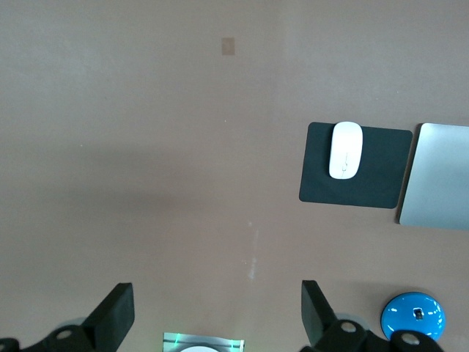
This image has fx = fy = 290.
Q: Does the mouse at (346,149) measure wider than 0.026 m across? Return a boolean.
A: True
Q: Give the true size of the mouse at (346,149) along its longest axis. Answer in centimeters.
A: ~11.0 cm.
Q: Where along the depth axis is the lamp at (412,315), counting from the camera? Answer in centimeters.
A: ~63.4 cm.
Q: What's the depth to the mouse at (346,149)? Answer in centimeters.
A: ~54.1 cm.
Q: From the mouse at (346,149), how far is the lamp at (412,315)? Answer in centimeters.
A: ~42.0 cm.
